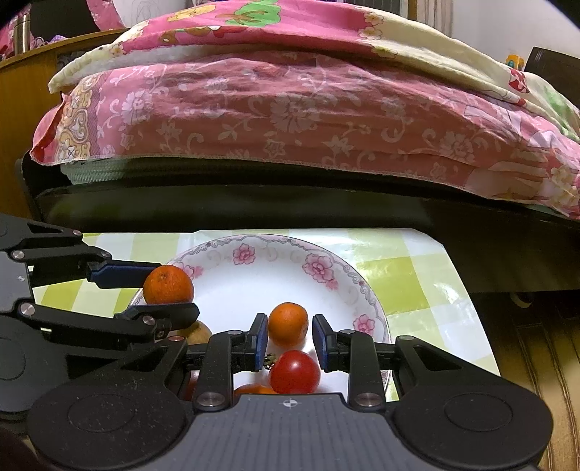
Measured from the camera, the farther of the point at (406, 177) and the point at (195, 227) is the point at (195, 227).
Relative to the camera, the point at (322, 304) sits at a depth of 0.198 m.
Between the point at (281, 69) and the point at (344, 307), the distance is 0.215 m.
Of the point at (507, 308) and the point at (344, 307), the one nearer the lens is the point at (344, 307).
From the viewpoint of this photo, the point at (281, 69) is 0.205 m away.
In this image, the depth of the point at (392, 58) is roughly 0.194 m.
